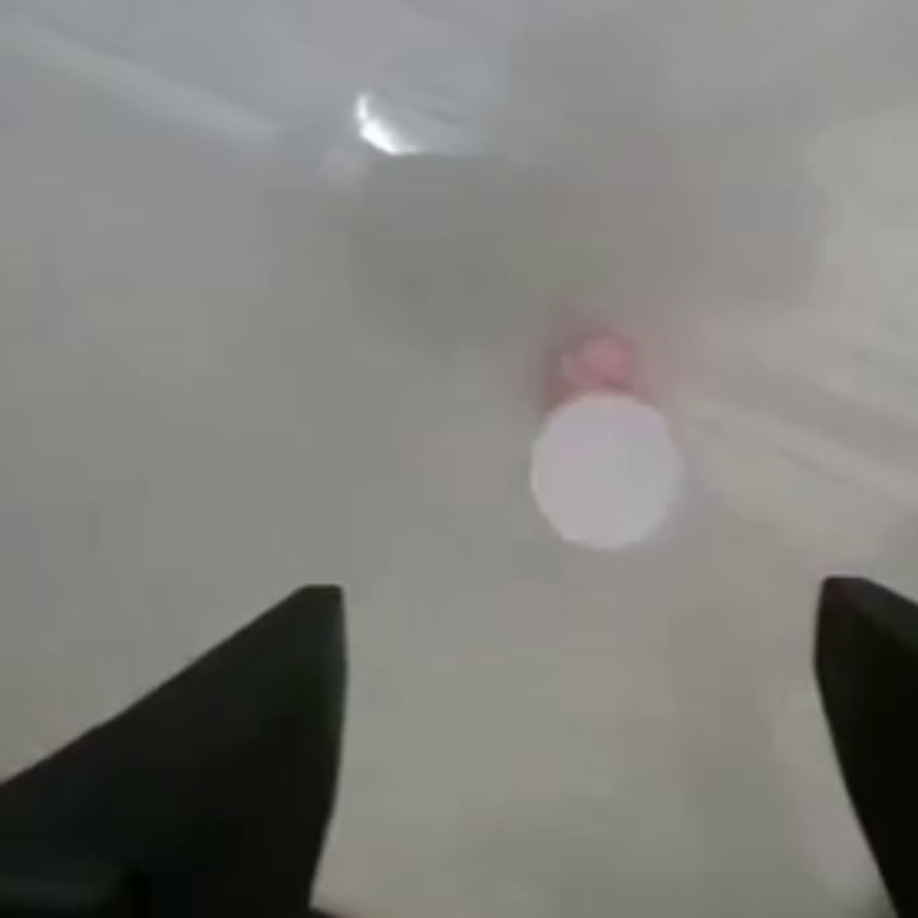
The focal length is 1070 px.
* **white cap pixel:** x=605, y=463
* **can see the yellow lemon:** 0
